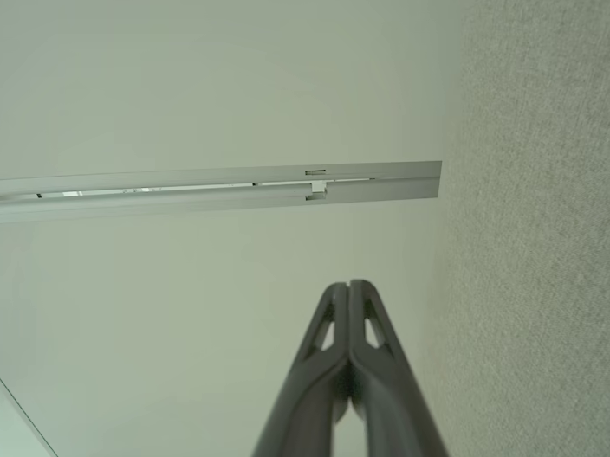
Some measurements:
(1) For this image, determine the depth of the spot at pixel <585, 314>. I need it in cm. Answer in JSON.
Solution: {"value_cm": 18.2}
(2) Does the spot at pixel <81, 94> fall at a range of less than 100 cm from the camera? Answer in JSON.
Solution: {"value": true}
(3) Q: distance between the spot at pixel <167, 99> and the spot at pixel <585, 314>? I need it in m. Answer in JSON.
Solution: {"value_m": 0.640}
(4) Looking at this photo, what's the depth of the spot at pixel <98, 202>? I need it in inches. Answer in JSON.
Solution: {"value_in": 29.5}
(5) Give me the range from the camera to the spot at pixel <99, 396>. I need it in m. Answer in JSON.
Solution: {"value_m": 1.003}
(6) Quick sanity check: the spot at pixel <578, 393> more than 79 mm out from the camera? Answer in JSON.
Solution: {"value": true}
